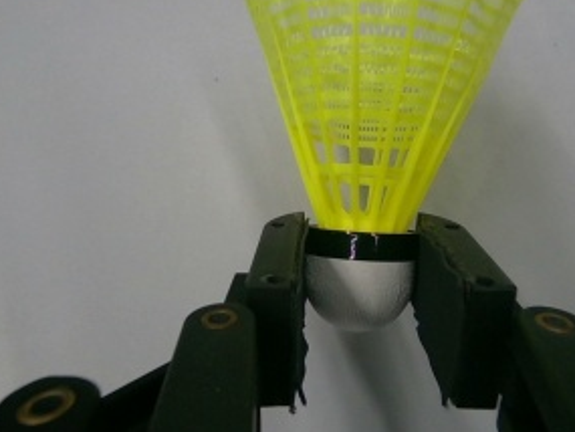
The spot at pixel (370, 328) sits 8.3 centimeters from the camera.
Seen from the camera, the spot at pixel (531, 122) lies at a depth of 13.7 centimeters.
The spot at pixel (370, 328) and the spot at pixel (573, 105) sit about 11.0 centimeters from each other.
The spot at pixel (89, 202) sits 15.4 centimeters from the camera.
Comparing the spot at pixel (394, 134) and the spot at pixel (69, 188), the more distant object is the spot at pixel (69, 188).
